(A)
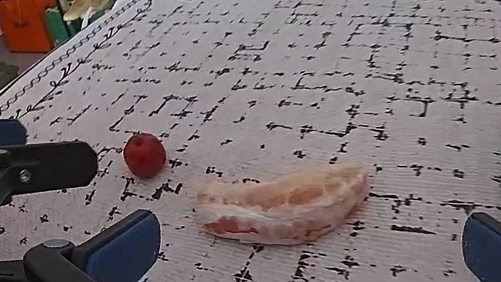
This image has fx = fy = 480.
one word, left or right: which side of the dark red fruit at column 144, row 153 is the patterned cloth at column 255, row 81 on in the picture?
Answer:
Right
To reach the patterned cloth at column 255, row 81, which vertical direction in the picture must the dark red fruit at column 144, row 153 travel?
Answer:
Up
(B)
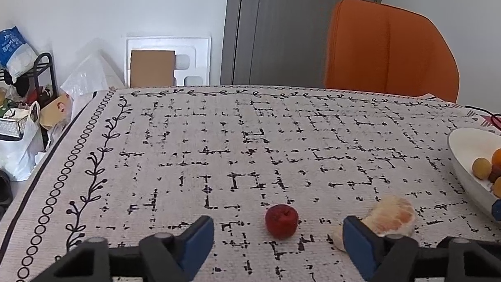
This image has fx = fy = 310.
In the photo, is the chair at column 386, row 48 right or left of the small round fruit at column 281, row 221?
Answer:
Right
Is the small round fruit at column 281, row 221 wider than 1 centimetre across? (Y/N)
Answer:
Y
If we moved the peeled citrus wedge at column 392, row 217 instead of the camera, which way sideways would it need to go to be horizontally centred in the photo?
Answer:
Left
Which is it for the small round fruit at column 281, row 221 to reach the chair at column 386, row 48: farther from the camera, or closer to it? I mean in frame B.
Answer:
Farther
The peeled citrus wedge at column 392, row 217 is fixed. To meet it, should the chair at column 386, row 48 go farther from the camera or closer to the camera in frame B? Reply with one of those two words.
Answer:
Closer
